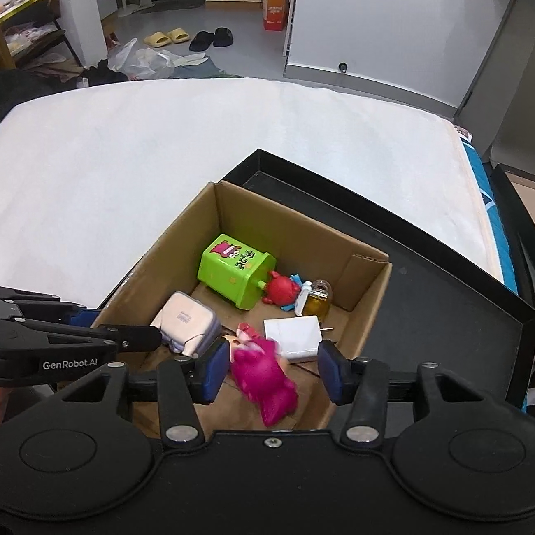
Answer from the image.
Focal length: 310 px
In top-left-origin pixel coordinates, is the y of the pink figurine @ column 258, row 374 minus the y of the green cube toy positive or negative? Positive.
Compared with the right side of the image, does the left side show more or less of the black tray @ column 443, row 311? Less.
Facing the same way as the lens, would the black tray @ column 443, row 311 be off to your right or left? Right.
